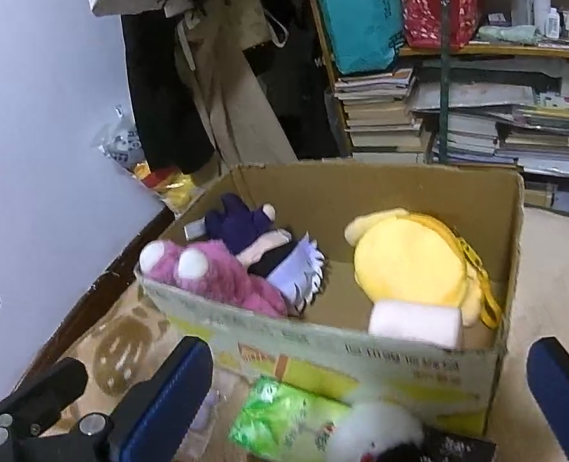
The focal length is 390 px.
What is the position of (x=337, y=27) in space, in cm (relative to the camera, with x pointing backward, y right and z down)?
(-81.1, 10.2, -46.7)

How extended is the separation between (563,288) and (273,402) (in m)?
0.248

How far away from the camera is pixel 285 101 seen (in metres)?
1.116

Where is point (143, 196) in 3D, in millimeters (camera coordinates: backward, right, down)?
(-1249, -476, -113)

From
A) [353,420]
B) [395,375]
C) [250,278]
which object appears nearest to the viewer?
[395,375]

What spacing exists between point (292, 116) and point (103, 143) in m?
0.564

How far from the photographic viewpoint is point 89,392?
1.191 ft

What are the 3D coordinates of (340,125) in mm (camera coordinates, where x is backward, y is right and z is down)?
(-1040, 147, -289)

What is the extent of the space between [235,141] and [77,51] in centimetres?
56.4

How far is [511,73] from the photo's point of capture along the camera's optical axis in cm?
78.5

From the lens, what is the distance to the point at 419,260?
0.256 metres

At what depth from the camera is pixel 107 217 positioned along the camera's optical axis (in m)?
1.155

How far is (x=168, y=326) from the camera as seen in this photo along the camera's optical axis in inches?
15.53

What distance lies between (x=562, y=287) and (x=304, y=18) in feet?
3.280

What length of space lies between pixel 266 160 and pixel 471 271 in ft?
2.972

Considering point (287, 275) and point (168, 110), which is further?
point (168, 110)

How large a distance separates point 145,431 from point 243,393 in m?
0.235

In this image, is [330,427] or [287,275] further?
[287,275]

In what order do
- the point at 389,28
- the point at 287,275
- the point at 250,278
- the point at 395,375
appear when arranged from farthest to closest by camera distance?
1. the point at 389,28
2. the point at 287,275
3. the point at 250,278
4. the point at 395,375

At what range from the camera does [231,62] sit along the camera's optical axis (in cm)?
93.8

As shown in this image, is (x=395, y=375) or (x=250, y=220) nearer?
(x=395, y=375)

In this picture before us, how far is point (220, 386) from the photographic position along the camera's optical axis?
305 mm

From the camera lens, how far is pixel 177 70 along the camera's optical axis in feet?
2.960
